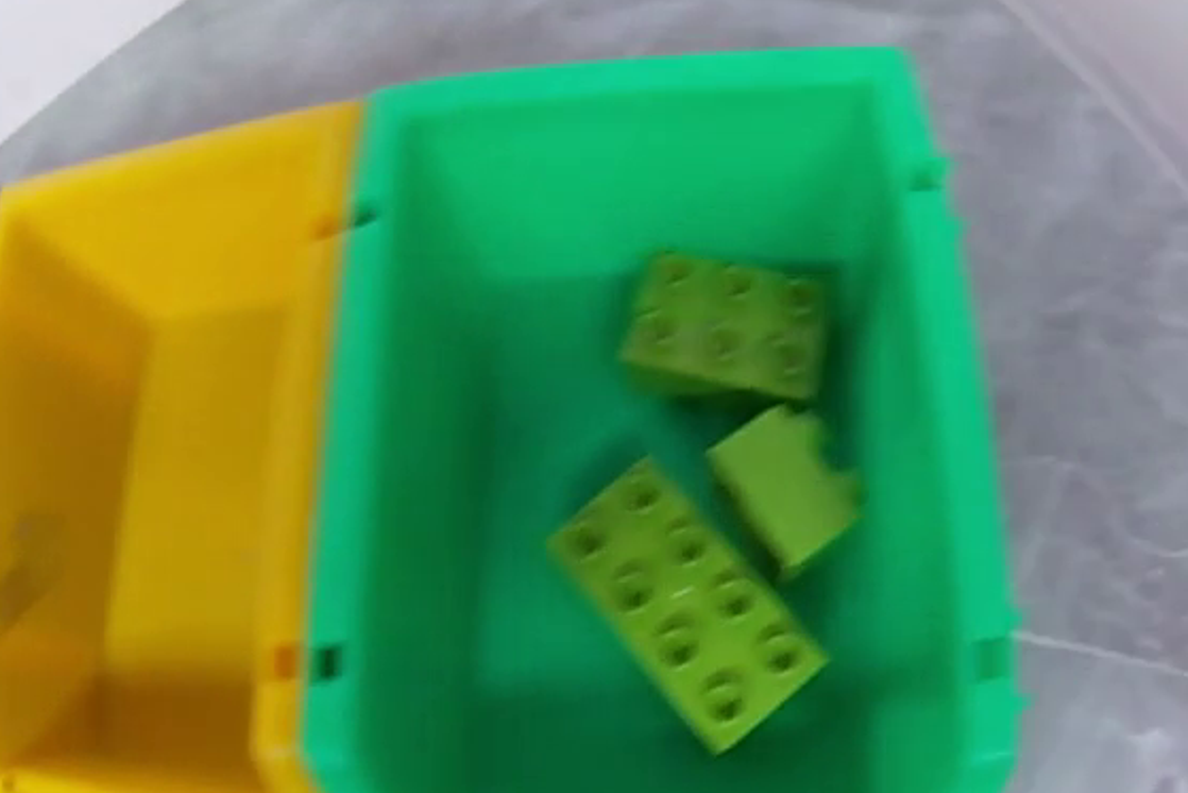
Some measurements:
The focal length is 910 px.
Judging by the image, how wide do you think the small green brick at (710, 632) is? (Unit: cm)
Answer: 3.1
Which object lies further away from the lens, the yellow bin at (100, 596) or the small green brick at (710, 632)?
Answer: yellow bin
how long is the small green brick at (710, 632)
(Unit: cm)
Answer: 6.2
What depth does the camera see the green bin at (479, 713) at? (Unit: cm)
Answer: 21.6
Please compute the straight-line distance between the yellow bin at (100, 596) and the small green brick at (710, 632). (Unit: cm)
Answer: 17.8
